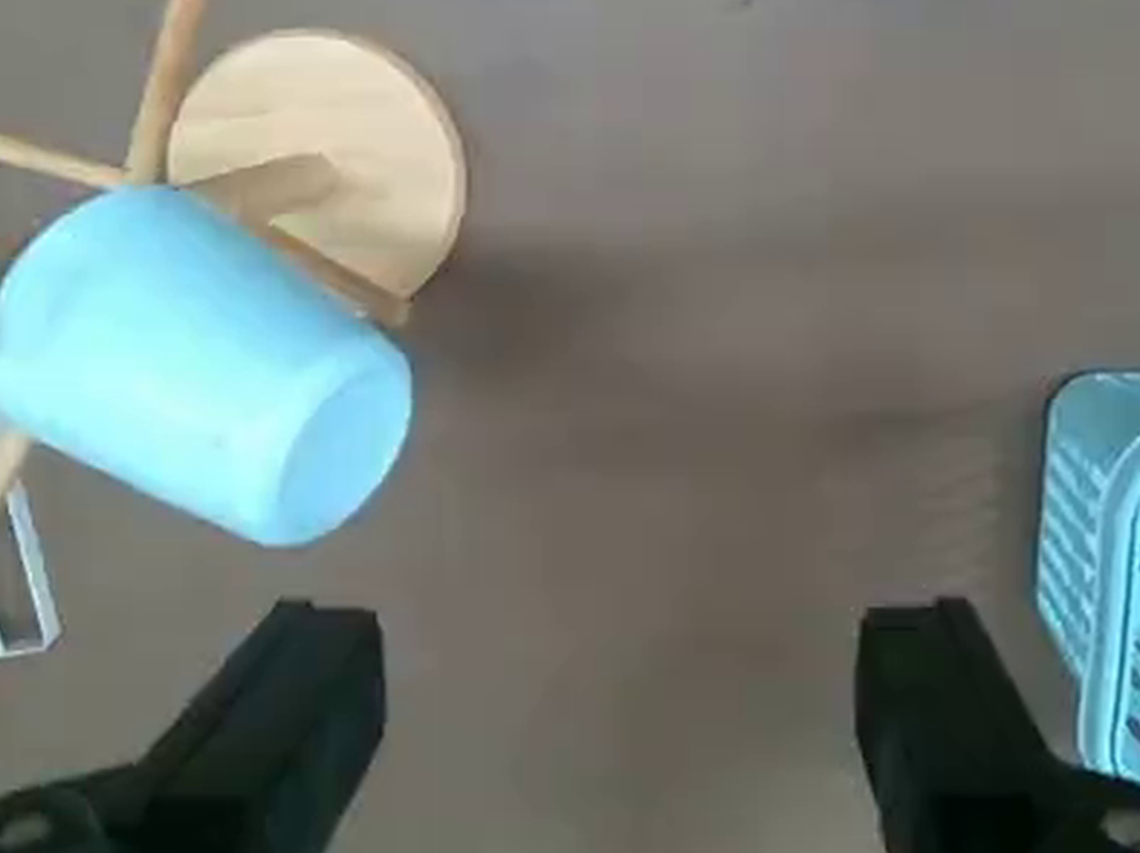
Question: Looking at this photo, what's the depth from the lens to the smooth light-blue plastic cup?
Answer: Its depth is about 268 mm.

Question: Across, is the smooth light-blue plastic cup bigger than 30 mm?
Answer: yes

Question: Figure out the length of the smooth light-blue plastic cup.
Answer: Around 104 mm, longest side.

